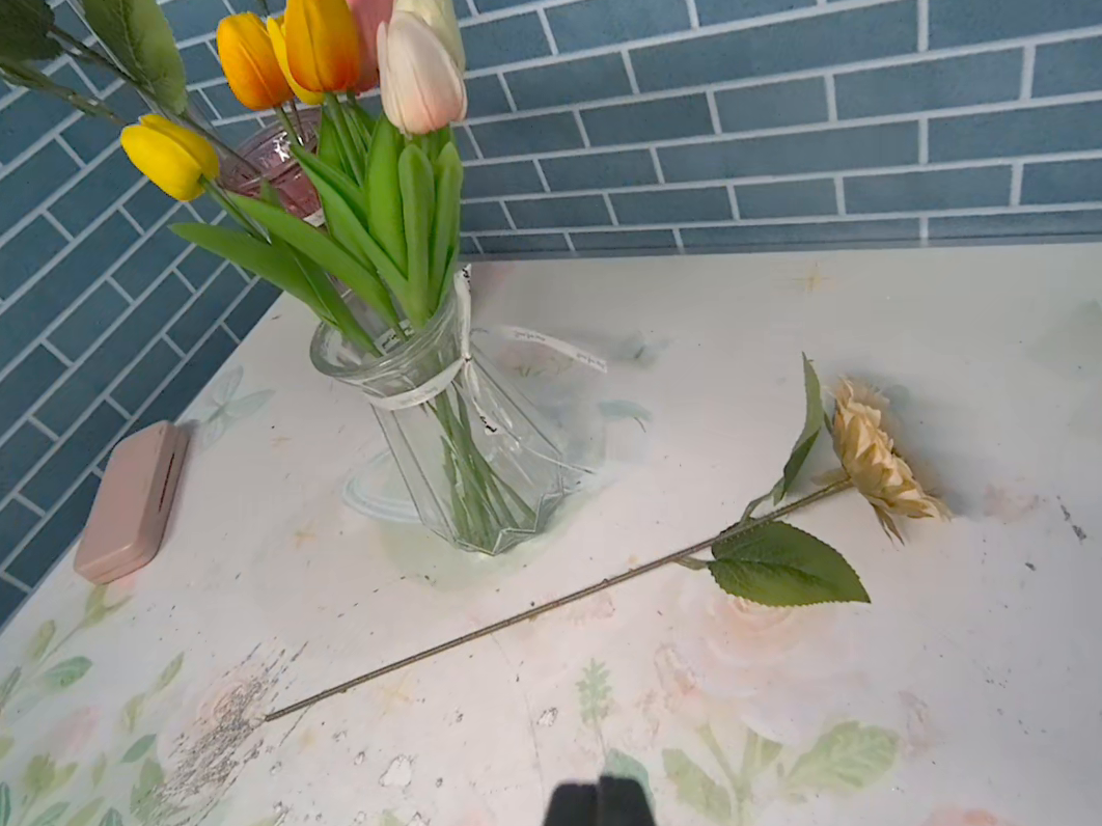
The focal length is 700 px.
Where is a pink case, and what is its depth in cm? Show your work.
Position in the image: (145, 467)
Endpoints: (106, 582), (164, 422)
Size in the image = sqrt((164 - 106)^2 + (582 - 422)^2) = 170 px
Physical size: about 15.3 cm
Distance from the camera = focal length * physical size / size in the image = 700 * 15.3 / 170 = 63.0 cm
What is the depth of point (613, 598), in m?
0.46
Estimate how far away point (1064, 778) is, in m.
0.32
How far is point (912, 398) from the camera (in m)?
0.47
